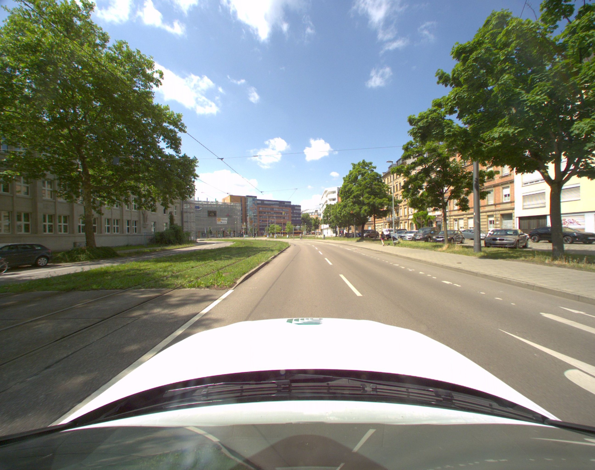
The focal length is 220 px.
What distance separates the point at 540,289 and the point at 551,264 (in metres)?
3.83

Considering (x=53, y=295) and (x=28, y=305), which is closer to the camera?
(x=28, y=305)

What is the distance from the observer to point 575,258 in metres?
8.52

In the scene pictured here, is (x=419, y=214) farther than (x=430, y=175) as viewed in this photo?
Yes

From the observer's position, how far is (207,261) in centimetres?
1195

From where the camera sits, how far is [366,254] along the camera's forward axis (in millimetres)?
16418

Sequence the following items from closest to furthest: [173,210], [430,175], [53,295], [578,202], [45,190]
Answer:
[53,295]
[430,175]
[578,202]
[45,190]
[173,210]

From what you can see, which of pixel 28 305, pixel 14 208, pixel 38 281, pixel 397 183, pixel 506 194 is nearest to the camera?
pixel 28 305

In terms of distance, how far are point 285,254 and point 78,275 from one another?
10.5 meters

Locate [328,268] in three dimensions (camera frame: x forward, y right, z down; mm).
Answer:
(9537, 1151, 1485)

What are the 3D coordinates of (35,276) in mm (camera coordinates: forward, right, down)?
(9022, -10766, 1704)

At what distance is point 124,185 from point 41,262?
1041cm

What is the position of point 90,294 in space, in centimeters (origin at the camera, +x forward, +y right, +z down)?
(568, -538, 154)

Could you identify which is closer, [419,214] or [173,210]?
[173,210]

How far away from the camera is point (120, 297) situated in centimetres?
535

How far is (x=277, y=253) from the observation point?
15070 millimetres

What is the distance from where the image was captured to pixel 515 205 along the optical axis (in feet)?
91.0

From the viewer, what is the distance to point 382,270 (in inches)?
362

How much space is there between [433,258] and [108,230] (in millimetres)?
39546

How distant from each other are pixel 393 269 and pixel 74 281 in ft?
38.9

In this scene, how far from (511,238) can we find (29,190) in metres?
40.7

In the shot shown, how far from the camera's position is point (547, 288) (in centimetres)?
583

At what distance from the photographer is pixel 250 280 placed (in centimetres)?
722
